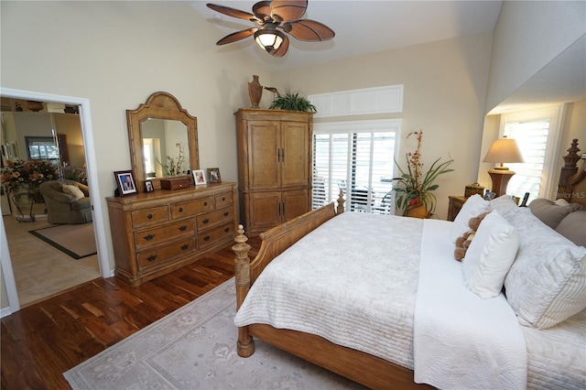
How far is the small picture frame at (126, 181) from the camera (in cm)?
298.0
